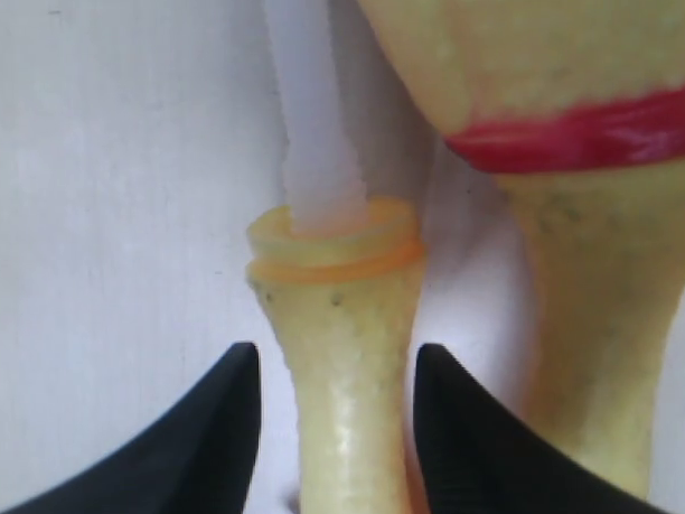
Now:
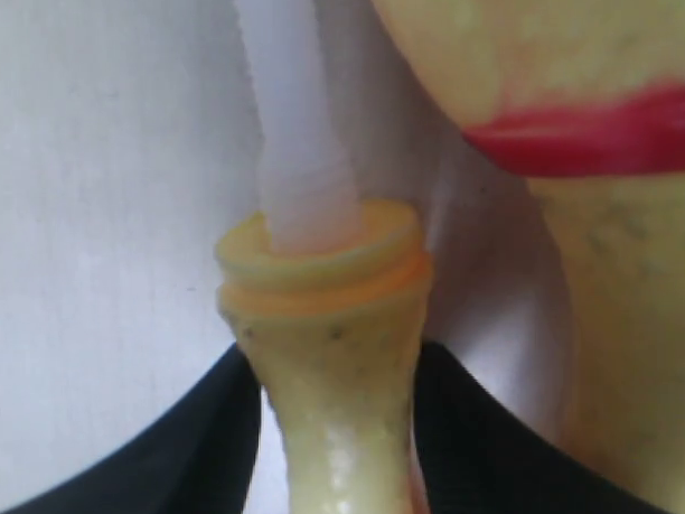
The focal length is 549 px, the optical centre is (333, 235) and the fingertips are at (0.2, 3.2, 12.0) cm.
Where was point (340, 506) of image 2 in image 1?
[342, 450]
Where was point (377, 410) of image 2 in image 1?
[371, 368]
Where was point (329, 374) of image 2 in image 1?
[335, 337]
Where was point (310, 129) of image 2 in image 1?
[326, 136]
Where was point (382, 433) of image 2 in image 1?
[374, 390]
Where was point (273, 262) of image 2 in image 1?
[293, 241]
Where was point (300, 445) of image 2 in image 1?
[308, 398]
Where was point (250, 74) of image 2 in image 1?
[277, 89]
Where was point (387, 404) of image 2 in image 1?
[380, 363]
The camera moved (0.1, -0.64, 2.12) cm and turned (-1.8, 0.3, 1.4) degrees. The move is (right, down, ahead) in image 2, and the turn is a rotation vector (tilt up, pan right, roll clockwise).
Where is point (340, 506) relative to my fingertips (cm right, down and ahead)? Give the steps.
Match in image 1: (342, 450)
Lens distortion: small
With the camera's turn undone = (342, 450) rotated by (1.8, -0.3, -1.4) degrees = (344, 430)
Parallax in y = 430 - 506 = -76 px
Pixels from centre = 430 - 235 = 195 px
Depth = (focal length · move down - pixels from centre · move ahead) / parallax = (549 · (-0.64) - 195 · 2.12) / (-76) = (-351.36 - 413.4) / (-76) = -764.76 / (-76) = 10.1 cm
Right of the camera = (x - centre x) · depth / focal length = (340 - 333) · 10.1 / 549 = 0.1 cm
Down from the camera = (y - centre y) · depth / focal length = (506 - 235) · 10.1 / 549 = 5.0 cm
Offset = (right, down, depth) - fingertips = (0.1, 5.0, 10.1) - (0.2, 3.2, 12.0) = (-0.1, 1.8, -1.9) cm
If I closed now, would that point be between the fingertips? yes
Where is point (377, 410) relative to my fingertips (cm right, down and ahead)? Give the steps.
Match in image 1: (371, 368)
Lens distortion: small
With the camera's turn undone = (371, 368) rotated by (1.8, -0.3, -1.4) degrees = (371, 349)
Parallax in y = 349 - 410 = -61 px
Pixels from centre = 349 - 235 = 114 px
Depth = (focal length · move down - pixels from centre · move ahead) / parallax = (549 · (-0.64) - 114 · 2.12) / (-61) = (-351.36 - 241.68) / (-61) = -593.04 / (-61) = 9.7 cm
Right of the camera = (x - centre x) · depth / focal length = (377 - 333) · 9.7 / 549 = 0.8 cm
Down from the camera = (y - centre y) · depth / focal length = (410 - 235) · 9.7 / 549 = 3.1 cm
Offset = (right, down, depth) - fingertips = (0.8, 3.1, 9.7) - (0.2, 3.2, 12.0) = (0.6, -0.1, -2.3) cm
If I closed now, would that point be between the fingertips? yes
